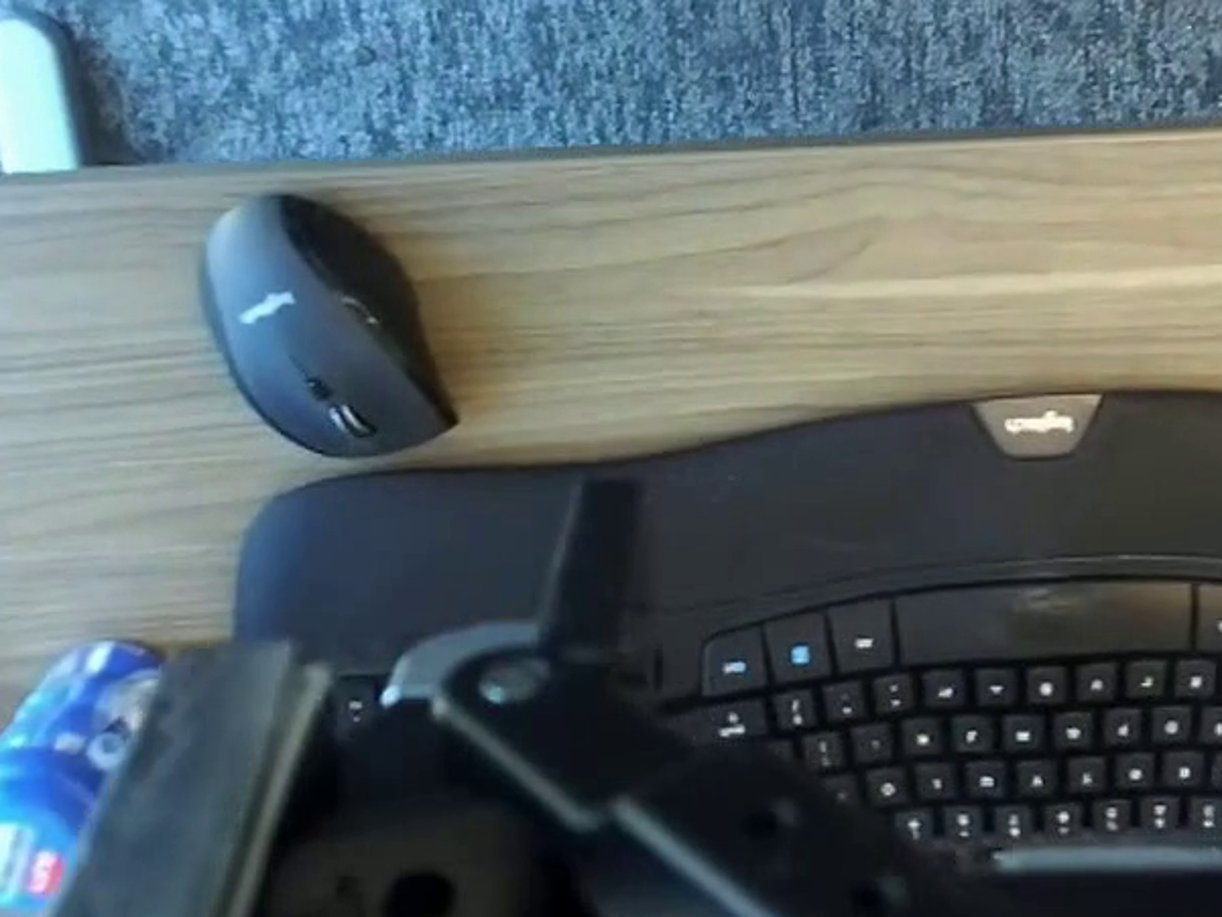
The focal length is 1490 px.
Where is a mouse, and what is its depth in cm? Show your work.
Pixel: (310, 293)
Edge pixels: (274, 196), (361, 456)
Apparent size = sqrt((361 - 274)^2 + (456 - 196)^2) = 274 px
Real size ≈ 9.6 cm
Distance = focal length * real size / apparent size = 1490 * 9.6 / 274 = 52.2 cm
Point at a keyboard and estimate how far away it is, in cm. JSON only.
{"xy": [1060, 613], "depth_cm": 54.5}
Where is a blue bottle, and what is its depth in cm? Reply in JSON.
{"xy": [29, 796], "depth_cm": 50.5}
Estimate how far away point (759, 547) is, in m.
0.55
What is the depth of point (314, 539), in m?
0.56
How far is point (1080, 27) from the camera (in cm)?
124.1
